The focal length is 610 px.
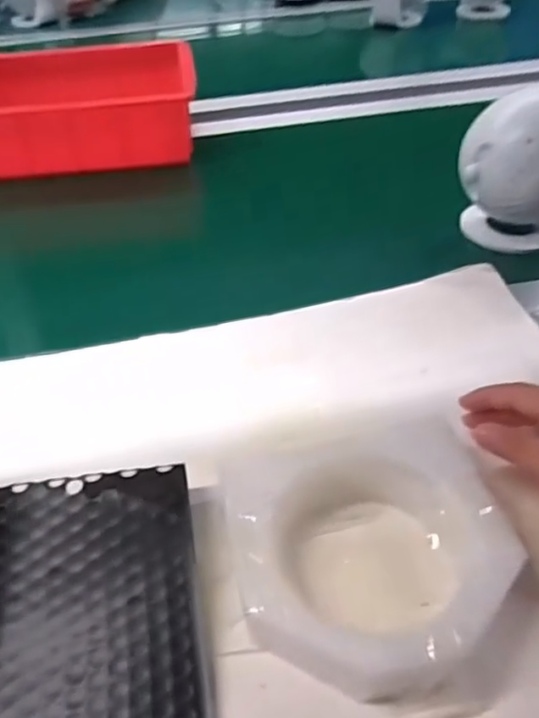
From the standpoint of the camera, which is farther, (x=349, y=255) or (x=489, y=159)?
(x=349, y=255)

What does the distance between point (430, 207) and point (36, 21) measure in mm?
909

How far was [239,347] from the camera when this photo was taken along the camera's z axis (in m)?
0.488

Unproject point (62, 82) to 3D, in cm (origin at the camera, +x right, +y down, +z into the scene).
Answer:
(-27.4, -36.4, 81.0)

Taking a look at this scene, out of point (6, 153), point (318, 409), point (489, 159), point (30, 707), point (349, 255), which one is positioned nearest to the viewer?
point (30, 707)

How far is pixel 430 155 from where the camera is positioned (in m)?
0.721

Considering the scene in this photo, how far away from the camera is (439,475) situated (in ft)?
1.159

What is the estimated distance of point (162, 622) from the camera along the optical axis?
0.315 m

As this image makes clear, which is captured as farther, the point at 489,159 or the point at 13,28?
the point at 13,28

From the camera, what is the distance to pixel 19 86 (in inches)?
31.05

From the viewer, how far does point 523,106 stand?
54.4cm

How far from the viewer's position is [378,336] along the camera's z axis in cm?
49.3

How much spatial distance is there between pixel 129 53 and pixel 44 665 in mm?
764

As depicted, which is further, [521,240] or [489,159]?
[521,240]

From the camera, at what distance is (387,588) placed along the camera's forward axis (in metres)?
0.343

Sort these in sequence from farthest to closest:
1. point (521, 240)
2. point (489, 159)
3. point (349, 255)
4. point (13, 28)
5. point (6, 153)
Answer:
1. point (13, 28)
2. point (349, 255)
3. point (6, 153)
4. point (521, 240)
5. point (489, 159)

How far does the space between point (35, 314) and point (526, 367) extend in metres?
0.674

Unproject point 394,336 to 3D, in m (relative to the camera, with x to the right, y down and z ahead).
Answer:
(0.098, -0.018, 0.493)

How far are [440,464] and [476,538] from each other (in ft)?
0.154

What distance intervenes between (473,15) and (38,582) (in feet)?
3.979

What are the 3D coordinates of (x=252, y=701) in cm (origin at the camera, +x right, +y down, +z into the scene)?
(-0.9, 17.0, 29.8)

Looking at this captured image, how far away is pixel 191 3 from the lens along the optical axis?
144.1cm

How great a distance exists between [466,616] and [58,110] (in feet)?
2.159
